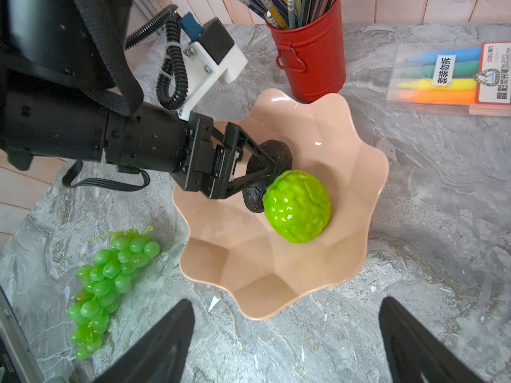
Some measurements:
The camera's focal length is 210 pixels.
the bumpy green ball at pixel (296, 206) distance to camera (cm): 21.5
gripper lateral delta to the bumpy green ball at pixel (296, 206) (cm): 1.4 to the right
